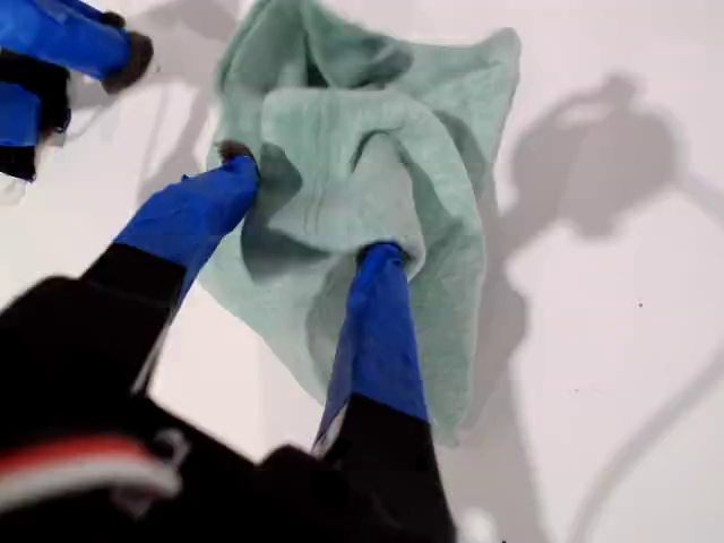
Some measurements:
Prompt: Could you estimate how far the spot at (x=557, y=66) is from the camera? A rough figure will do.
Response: I'd estimate 24 centimetres.

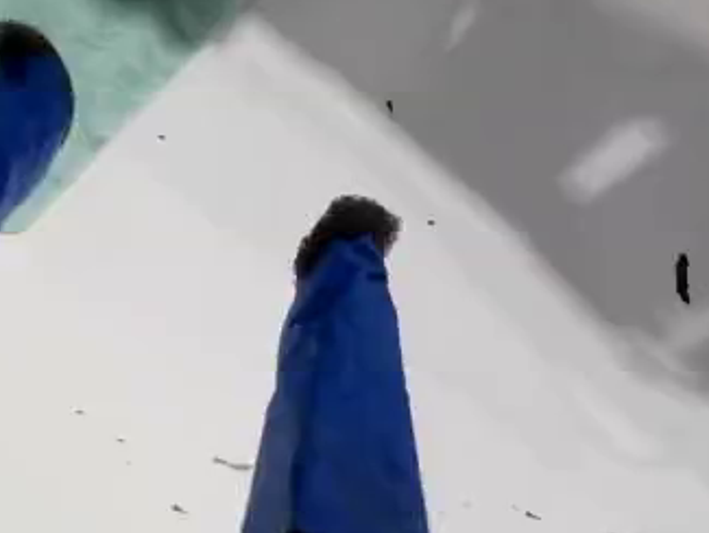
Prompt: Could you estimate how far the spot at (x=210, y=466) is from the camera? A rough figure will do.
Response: I'd estimate 27 centimetres.

